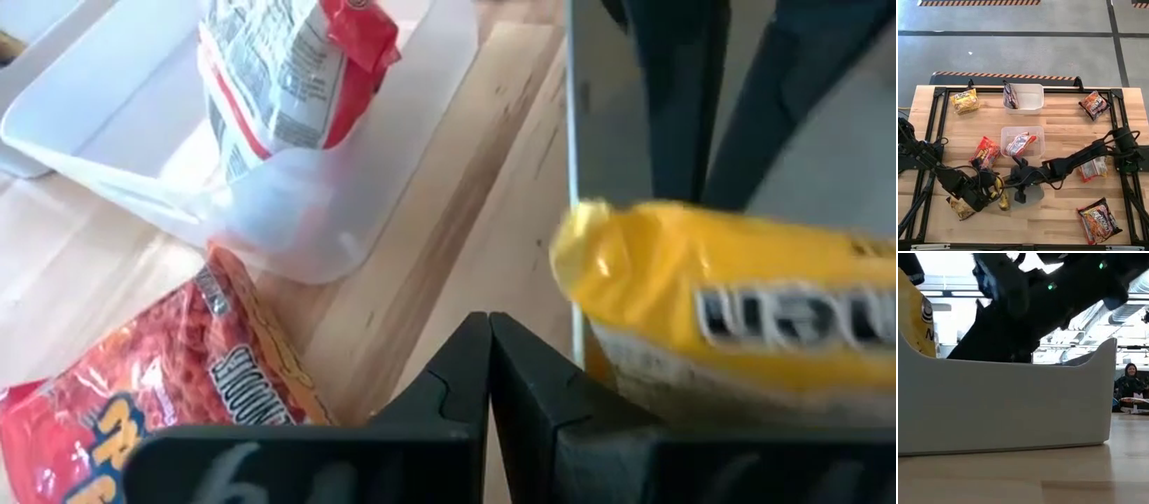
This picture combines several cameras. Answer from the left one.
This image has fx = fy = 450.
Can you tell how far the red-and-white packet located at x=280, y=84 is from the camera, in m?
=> Roughly 0.156 m.
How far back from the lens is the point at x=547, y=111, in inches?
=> Roughly 9.0 in.
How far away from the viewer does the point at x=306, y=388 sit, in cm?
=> Roughly 15.6 cm.
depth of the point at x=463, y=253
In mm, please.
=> Roughly 199 mm.
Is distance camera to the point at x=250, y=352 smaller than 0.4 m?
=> Yes.
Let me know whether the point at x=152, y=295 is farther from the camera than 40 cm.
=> No.
